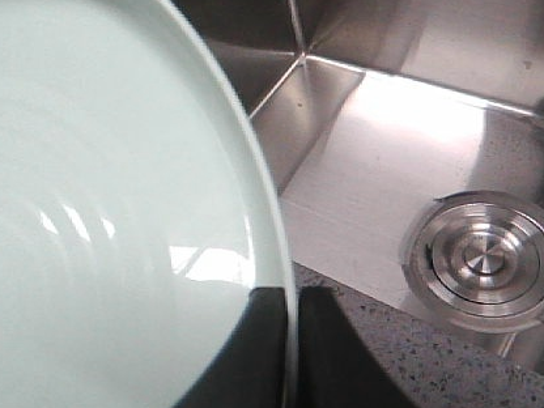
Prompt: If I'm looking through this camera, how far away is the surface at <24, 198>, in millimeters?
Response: ~165 mm

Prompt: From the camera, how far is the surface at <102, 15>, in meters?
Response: ~0.167 m

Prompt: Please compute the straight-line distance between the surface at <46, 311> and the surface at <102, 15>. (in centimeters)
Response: ~7.6 cm

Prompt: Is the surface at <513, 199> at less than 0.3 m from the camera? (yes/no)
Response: No

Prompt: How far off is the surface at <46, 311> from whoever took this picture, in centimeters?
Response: ~15.8 cm

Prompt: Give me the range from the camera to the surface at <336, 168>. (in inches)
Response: ~24.7 in

